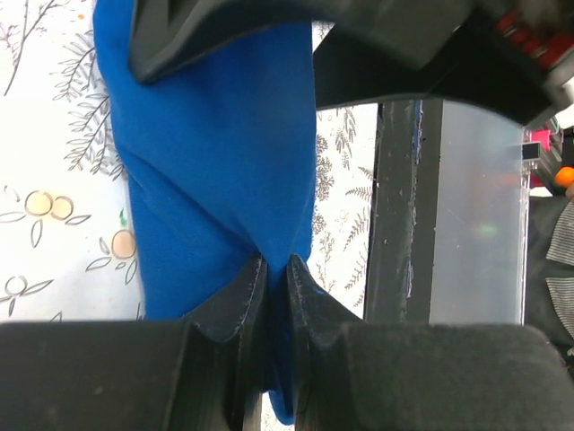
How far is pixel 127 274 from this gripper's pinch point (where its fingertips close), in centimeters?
6.8

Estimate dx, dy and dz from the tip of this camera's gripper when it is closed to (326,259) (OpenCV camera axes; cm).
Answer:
(3.5, 1.2, 10.5)

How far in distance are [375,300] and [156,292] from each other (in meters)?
0.203

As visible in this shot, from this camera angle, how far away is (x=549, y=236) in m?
0.793

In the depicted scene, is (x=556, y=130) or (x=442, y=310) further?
(x=556, y=130)

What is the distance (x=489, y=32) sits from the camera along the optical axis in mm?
98

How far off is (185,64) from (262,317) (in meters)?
0.084

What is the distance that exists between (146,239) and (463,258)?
41.4 centimetres

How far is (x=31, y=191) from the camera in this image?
0.435 feet

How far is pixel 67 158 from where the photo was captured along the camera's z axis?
14.1cm

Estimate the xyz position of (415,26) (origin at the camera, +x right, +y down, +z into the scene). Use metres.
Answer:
(0.020, -0.028, 0.051)

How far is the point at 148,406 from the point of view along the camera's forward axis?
1.18 inches

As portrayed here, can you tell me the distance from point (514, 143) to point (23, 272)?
2.401 feet

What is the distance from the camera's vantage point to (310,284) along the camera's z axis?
106 mm

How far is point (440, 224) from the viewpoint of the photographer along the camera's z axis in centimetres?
39.5

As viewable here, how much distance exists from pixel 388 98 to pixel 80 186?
13.9 cm

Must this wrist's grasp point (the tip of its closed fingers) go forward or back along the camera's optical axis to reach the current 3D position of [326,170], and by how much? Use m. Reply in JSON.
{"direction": "forward", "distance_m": 0.105}

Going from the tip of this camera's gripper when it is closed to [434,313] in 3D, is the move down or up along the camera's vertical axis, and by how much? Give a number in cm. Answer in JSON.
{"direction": "down", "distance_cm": 8.6}

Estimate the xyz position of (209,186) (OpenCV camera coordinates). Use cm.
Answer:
(-2.8, -1.3, 13.8)

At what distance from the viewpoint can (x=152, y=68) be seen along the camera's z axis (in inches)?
4.68

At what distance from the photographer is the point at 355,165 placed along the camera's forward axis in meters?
0.279

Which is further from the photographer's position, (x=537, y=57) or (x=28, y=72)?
(x=28, y=72)

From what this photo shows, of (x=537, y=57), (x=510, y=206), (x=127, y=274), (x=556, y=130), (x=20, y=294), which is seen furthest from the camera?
(x=556, y=130)

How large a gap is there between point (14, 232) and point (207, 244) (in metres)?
0.071

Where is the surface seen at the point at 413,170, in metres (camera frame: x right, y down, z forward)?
(0.133, -0.048, 0.349)

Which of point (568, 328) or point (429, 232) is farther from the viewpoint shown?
point (568, 328)

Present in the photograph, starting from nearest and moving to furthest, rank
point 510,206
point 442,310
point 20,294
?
point 20,294 < point 442,310 < point 510,206
